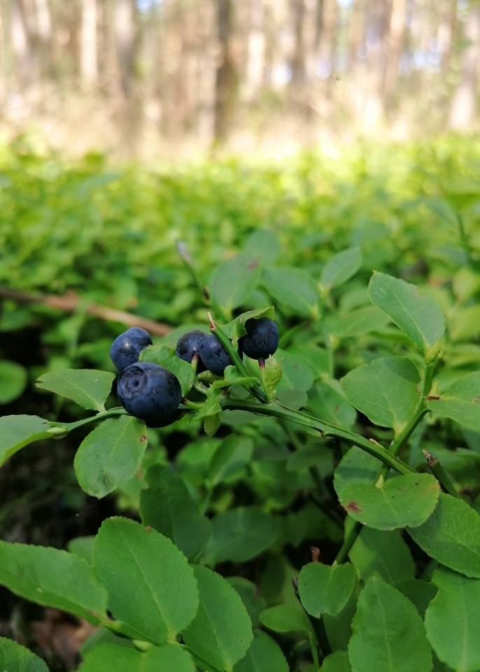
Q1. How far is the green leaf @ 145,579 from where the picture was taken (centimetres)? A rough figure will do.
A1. 11 centimetres.

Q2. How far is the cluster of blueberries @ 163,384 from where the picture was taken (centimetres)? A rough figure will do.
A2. 10 centimetres.

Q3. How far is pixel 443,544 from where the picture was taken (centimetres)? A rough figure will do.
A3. 11 centimetres.

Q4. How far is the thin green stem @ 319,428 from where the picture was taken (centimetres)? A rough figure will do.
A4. 11 centimetres.

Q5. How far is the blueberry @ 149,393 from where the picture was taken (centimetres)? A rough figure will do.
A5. 10 centimetres.

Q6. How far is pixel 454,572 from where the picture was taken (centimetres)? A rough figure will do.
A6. 11 centimetres.

